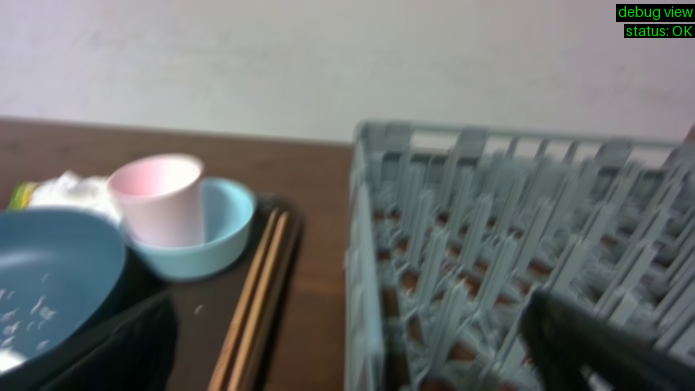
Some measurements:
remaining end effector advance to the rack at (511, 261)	15.1 centimeters.
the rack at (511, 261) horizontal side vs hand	Right.
